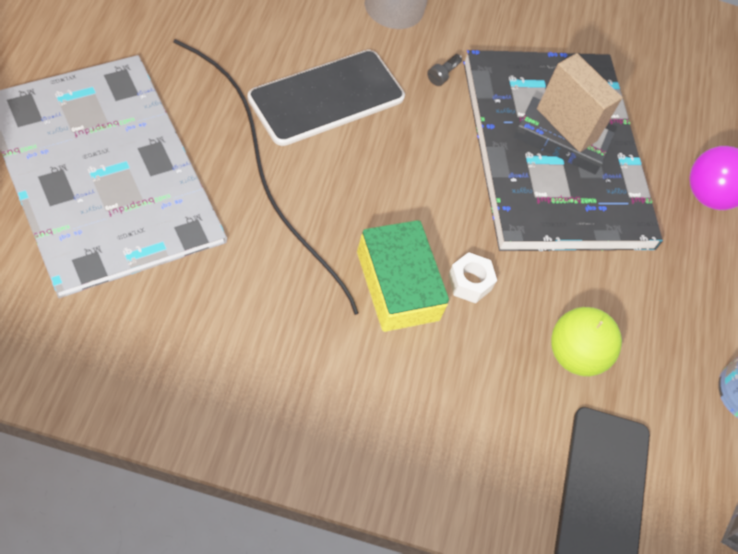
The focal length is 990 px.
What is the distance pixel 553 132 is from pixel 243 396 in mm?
424

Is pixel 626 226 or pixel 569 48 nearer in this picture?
pixel 626 226

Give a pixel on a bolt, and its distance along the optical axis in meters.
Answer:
(443, 70), 1.066 meters

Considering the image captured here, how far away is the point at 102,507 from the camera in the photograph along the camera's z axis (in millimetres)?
1740

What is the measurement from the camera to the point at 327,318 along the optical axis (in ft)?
3.024

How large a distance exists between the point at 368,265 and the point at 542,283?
7.11 inches

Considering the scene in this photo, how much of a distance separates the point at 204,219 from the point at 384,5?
13.20 inches

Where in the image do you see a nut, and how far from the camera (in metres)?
(477, 269), 0.962 metres

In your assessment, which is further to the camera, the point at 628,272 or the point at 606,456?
the point at 628,272

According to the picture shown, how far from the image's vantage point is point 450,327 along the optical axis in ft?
3.075

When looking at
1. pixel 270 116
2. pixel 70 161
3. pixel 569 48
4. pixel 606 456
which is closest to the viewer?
pixel 606 456

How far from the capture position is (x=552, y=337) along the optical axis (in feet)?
3.010

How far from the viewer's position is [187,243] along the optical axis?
926 millimetres

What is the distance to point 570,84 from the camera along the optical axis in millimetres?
975

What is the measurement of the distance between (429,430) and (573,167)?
33.4 centimetres

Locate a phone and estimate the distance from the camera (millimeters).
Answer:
(325, 97), 1040 millimeters

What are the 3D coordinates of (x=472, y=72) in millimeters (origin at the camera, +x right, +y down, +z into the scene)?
(113, -223, 1076)

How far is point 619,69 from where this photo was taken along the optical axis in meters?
1.139

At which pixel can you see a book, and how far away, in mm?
(546, 183), 1016 mm

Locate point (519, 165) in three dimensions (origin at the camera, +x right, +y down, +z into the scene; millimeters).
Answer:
(156, -115, 1022)

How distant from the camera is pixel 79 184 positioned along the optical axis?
93.9 cm
